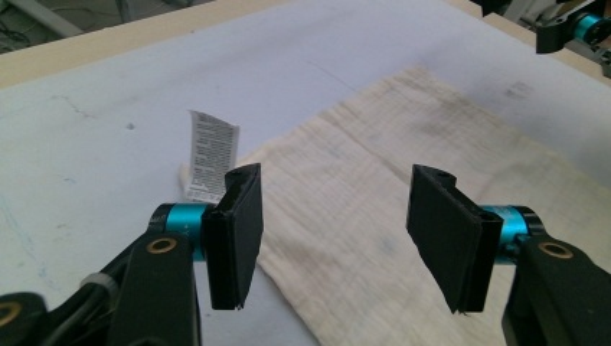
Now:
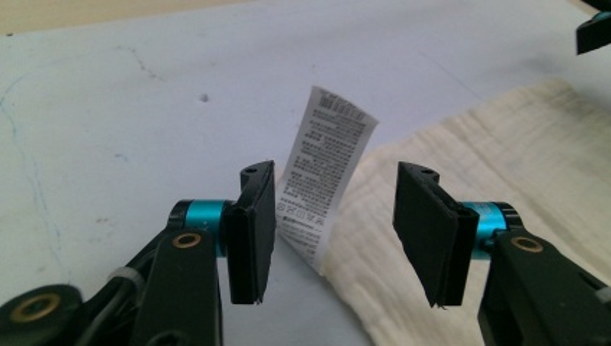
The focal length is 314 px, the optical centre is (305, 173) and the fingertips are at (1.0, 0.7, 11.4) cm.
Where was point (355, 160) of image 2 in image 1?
[234, 153]
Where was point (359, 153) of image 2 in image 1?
[235, 147]
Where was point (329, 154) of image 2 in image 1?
[216, 152]
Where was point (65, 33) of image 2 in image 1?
[5, 92]
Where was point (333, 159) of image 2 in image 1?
[220, 154]
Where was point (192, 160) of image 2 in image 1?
[126, 174]
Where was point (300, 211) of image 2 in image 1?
[204, 194]
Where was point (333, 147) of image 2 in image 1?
[217, 147]
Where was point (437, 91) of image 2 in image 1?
[317, 90]
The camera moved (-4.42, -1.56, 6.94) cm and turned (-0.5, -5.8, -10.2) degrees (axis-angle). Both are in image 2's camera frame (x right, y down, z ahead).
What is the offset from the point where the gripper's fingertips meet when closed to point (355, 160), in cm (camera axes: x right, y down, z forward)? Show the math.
In image 1: (234, 153)
Lens distortion: small
Corrected for the turn = (234, 153) rotated by (0.5, 5.8, 10.2) degrees = (271, 141)
Shift in x = 271 − 355 = -84 px
Pixels from centre = 271 − 305 = -34 px
Depth = (focal length × move right − pixels from centre × move ahead) / shift = (314 × (-4.42) − (-34) × 6.94) / (-84) = (-1387.88 − (-235.96)) / (-84) = -1151.92 / (-84) = 13.7 cm
Right of the camera = (x − centre x) × depth / focal length = (355 − 305) × 13.7 / 314 = 2.2 cm
Down from the camera = (y − centre y) × depth / focal length = (160 − 173) × 13.7 / 314 = -0.6 cm
From the fingertips = (right, down, depth) − fingertips = (2.2, -0.6, 13.7) − (1.0, 0.7, 11.4) = (1.2, -1.3, 2.3) cm
Is that point where the fingertips would close? no
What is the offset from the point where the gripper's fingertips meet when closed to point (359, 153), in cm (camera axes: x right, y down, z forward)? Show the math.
In image 1: (235, 147)
Lens distortion: small
Corrected for the turn = (235, 147) rotated by (0.5, 5.8, 10.2) degrees = (273, 136)
Shift in x = 273 − 359 = -86 px
Pixels from centre = 273 − 305 = -32 px
Depth = (focal length × move right − pixels from centre × move ahead) / shift = (314 × (-4.42) − (-32) × 6.94) / (-86) = (-1387.88 − (-222.08)) / (-86) = -1165.8 / (-86) = 13.6 cm
Right of the camera = (x − centre x) × depth / focal length = (359 − 305) × 13.6 / 314 = 2.3 cm
Down from the camera = (y − centre y) × depth / focal length = (153 − 173) × 13.6 / 314 = -0.9 cm
From the fingertips = (right, down, depth) − fingertips = (2.3, -0.9, 13.6) − (1.0, 0.7, 11.4) = (1.3, -1.6, 2.2) cm
Is that point where the fingertips would close? no
